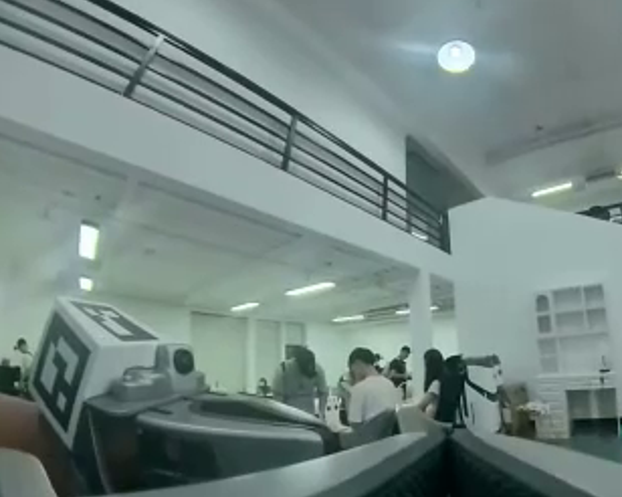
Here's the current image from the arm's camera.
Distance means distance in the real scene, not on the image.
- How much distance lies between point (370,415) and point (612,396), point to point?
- 3.19 m
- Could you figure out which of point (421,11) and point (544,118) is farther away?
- point (544,118)
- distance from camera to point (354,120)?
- 4.76 m
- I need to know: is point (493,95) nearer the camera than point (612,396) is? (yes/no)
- no
